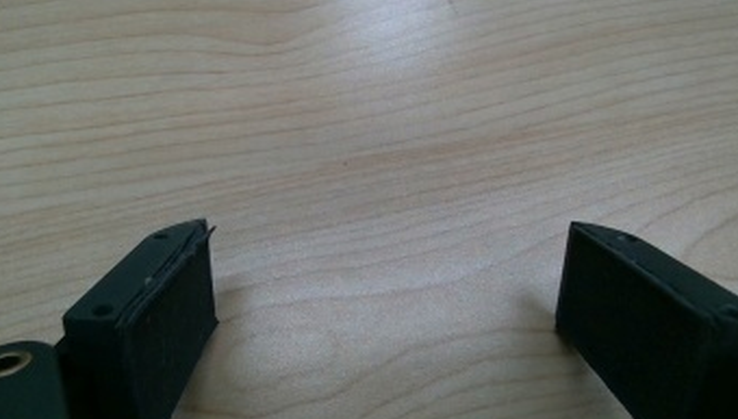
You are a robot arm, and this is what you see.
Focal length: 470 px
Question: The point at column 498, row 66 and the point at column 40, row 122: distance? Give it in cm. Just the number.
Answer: 13.2

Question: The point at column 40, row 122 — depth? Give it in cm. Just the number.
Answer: 12.7

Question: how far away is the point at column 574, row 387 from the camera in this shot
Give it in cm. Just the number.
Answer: 9.8

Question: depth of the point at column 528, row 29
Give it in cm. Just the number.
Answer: 15.3

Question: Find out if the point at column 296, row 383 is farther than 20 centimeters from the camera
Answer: No

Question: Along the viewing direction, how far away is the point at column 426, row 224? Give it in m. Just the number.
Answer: 0.116

